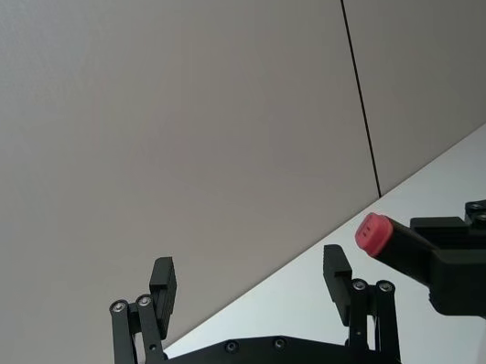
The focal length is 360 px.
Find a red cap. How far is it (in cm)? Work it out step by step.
Location: (374, 231)
Edges: (362, 249), (386, 216)
Apparent span = √((386 - 362)² + (249 - 216)²) = 41 px
Real span ≈ 1.6 cm
Depth = focal length × real span / apparent span = 360 × 1.6 / 41 = 14.0 cm
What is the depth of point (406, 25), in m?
0.502
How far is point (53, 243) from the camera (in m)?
0.305
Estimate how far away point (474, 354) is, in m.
0.270
